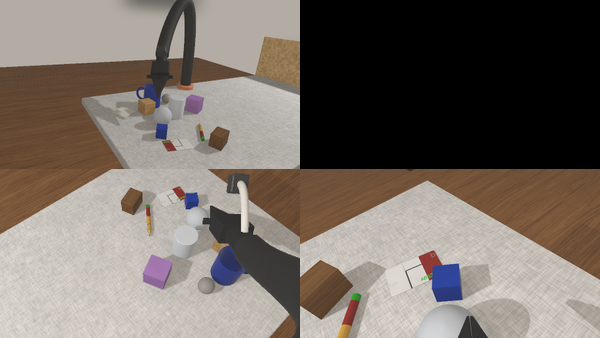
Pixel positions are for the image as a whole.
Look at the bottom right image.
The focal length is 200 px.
Prompt: Which one is more in the foreground, the marker at pixel [350, 316] or the card at pixel [411, 273]?
Response: The marker.

Prompt: Please identify which of the spot at pixel [521, 305] and the spot at pixel [363, 269] is nearest the camera.
Response: The spot at pixel [521, 305].

Prompt: Between the block at pixel [446, 283] and the spot at pixel [381, 222], which is further from where the shot was taken?
Response: The spot at pixel [381, 222].

Prompt: Between the block at pixel [446, 283] and the marker at pixel [350, 316], what's the distance?
Response: Roughly 13.6 cm.

Prompt: How far from the camera would you say the spot at pixel [310, 254] is?
Response: Roughly 36.8 cm.

Prompt: The spot at pixel [343, 291] or the spot at pixel [572, 295], farther from camera?
Response: The spot at pixel [343, 291].

